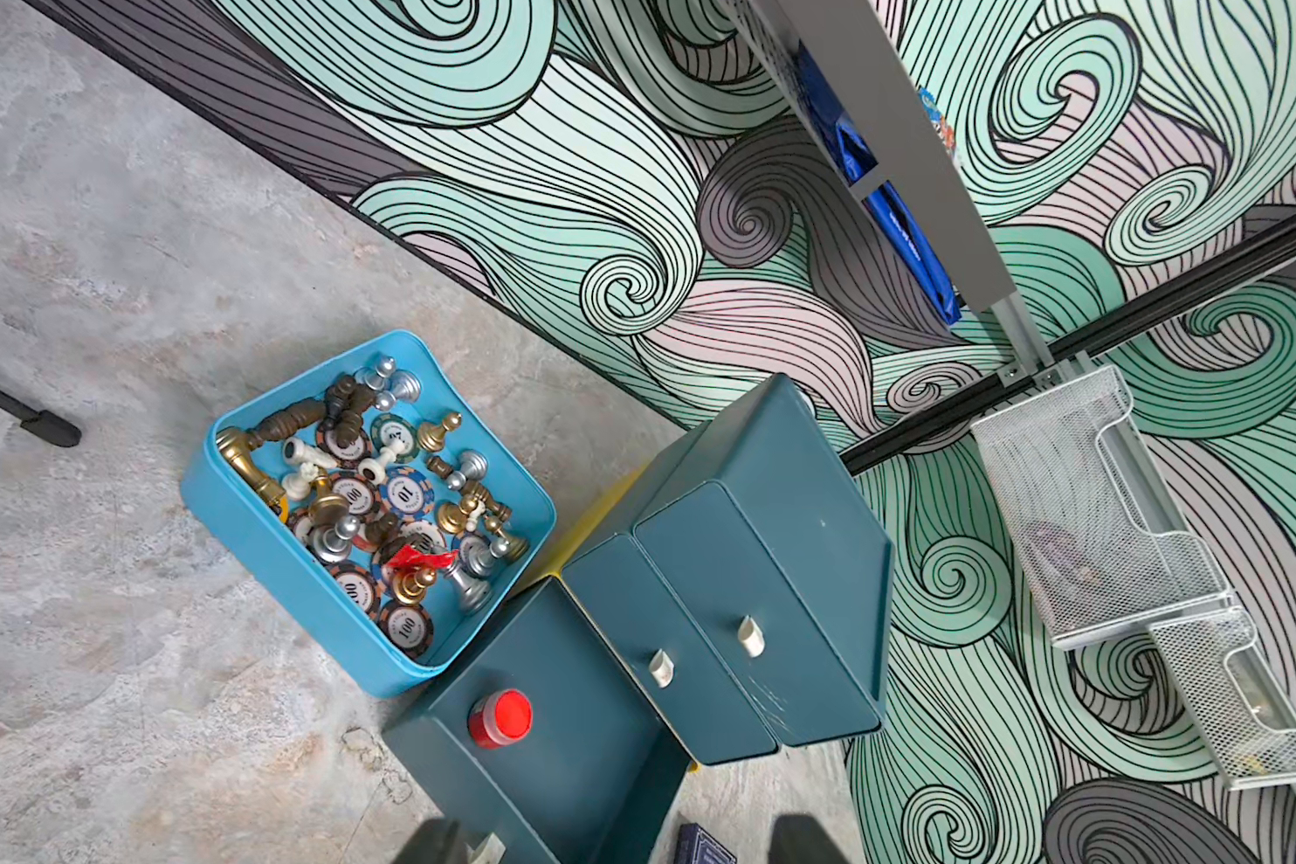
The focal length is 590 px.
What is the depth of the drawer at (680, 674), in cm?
42.2
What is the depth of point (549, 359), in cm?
65.4
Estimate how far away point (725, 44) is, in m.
0.483
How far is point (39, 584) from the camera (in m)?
0.289
